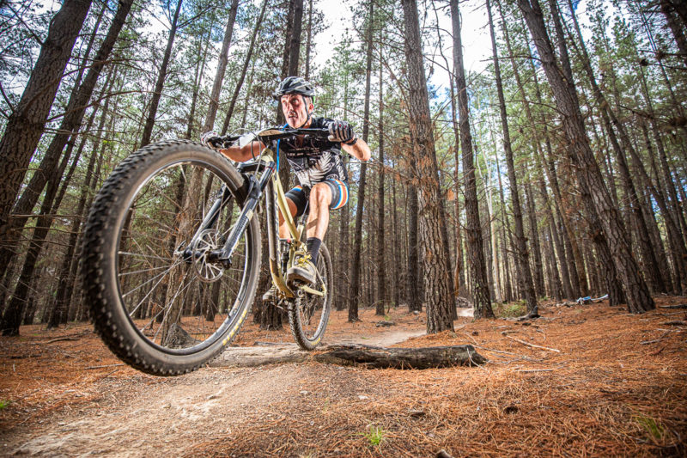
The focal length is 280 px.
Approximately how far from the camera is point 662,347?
2760 millimetres

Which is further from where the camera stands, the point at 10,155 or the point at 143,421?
the point at 10,155

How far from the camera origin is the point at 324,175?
2984 mm

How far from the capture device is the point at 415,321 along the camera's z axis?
11.1m

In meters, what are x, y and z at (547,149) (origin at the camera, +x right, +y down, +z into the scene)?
(10.07, -3.90, 13.95)

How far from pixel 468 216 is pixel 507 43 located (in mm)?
10222

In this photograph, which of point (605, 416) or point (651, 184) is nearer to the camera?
point (605, 416)

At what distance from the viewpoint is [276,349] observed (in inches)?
138

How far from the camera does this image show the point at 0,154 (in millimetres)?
3375

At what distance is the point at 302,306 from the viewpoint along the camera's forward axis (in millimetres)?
3381

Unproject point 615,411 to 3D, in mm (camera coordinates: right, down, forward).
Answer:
(1323, 886, 1376)

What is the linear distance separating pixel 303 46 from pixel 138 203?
48.7ft

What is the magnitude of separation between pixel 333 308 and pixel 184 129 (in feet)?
57.1

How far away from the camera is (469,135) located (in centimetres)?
943

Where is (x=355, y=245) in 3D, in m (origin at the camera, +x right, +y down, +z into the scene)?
(0.47, 0.67, 11.55)

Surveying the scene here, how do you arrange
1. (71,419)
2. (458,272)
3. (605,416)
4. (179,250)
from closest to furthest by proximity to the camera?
(605,416)
(179,250)
(71,419)
(458,272)

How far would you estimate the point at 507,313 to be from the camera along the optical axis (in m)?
10.1

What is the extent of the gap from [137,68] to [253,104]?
9.75 metres

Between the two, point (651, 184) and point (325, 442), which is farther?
point (651, 184)

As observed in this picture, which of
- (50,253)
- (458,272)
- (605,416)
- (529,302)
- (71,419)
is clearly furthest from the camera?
(50,253)

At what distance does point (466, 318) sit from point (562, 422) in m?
11.0

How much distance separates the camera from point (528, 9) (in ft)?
21.2

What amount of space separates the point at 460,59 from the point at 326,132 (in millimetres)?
9954
